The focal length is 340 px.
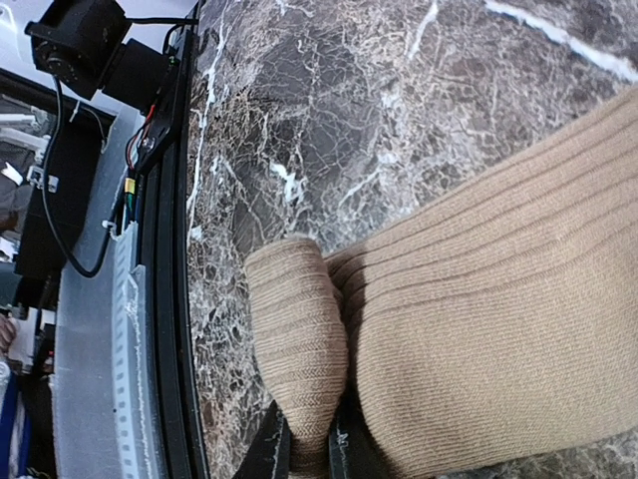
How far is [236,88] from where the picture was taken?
0.206m

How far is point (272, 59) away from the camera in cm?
18.6

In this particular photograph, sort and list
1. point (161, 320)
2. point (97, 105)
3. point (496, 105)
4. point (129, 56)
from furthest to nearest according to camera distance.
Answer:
point (97, 105)
point (129, 56)
point (161, 320)
point (496, 105)

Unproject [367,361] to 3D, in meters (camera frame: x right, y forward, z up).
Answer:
(0.014, 0.080, -0.030)

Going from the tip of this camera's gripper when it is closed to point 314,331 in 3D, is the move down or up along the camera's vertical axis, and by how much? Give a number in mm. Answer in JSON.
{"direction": "up", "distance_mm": 28}

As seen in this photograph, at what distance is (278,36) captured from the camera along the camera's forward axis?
191 millimetres

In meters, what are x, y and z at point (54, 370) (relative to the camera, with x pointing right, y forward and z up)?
(-0.444, 0.449, -0.227)

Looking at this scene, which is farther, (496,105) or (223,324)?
(223,324)

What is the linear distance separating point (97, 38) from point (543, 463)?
358 millimetres

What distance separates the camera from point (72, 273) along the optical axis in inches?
17.33

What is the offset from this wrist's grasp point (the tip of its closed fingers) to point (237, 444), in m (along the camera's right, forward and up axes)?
(-0.031, 0.030, -0.034)

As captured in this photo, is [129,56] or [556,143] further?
[129,56]

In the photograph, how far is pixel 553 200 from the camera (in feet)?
0.212

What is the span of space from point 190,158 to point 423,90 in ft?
0.547

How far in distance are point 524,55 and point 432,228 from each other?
0.218ft

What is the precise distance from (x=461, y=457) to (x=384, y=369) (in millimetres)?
29

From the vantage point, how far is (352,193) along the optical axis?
118 millimetres

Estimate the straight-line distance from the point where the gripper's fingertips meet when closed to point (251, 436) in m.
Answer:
0.044

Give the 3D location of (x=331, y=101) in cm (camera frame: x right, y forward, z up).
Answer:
(0.9, 13.9, 6.0)

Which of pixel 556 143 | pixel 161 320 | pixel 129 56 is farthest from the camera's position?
pixel 129 56

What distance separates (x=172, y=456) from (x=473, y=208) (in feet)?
0.617

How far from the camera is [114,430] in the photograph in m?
0.209

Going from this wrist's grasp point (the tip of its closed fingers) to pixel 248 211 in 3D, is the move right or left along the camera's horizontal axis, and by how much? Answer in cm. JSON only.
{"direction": "left", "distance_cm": 2.9}

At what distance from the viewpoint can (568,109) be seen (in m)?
0.072

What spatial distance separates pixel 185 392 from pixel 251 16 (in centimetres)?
27.2

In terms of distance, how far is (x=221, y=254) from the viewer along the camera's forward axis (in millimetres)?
163

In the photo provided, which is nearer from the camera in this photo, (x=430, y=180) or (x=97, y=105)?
(x=430, y=180)
